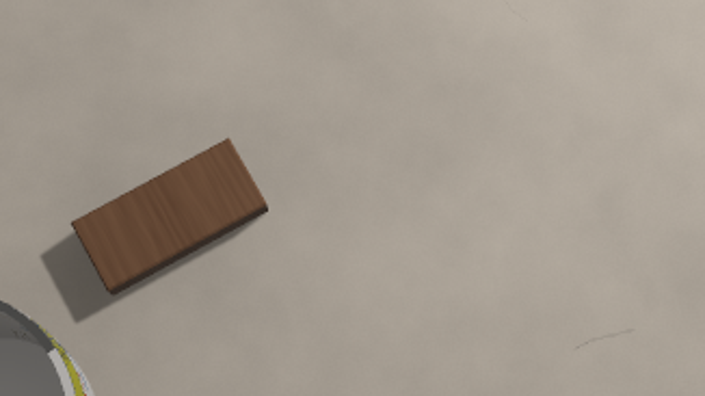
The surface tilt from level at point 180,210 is 0 deg.
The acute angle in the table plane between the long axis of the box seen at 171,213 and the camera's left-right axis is 30 deg.
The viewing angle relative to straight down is 14 deg.
